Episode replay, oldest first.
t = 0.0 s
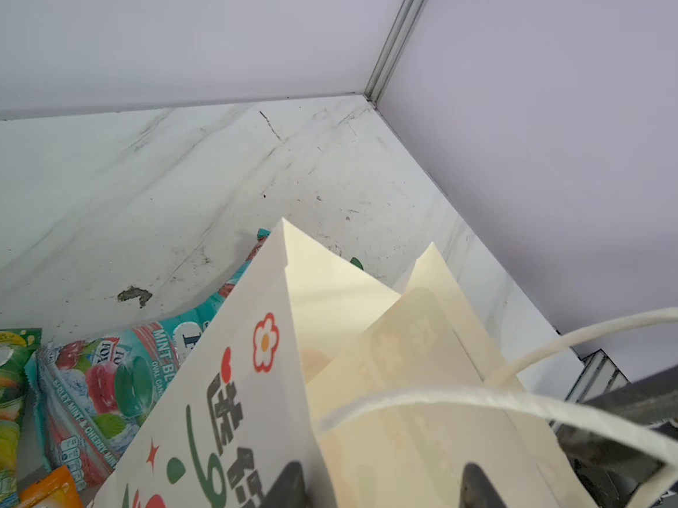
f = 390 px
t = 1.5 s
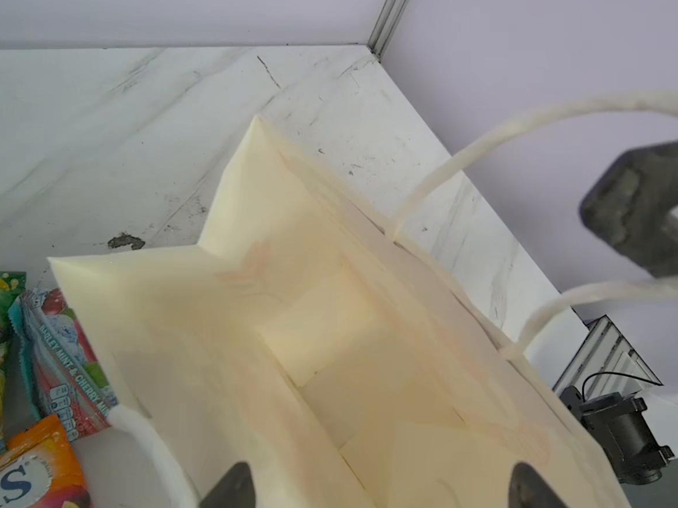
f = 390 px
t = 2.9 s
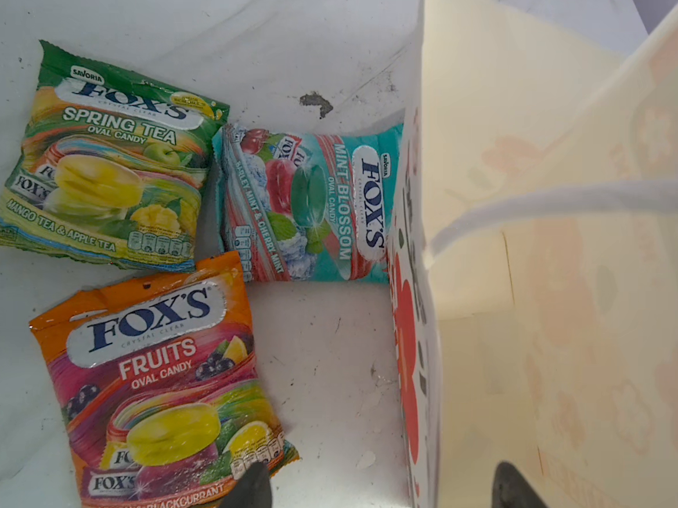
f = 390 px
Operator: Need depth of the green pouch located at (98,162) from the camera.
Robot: 0.296m
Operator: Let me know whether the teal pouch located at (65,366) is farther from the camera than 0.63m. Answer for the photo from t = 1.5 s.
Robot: no
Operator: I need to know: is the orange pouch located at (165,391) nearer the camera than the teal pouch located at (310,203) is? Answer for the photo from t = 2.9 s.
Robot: yes
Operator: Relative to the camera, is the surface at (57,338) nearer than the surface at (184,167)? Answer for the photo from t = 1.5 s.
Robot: yes
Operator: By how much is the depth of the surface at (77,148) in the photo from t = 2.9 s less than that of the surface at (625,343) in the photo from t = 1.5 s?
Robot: 0.387m
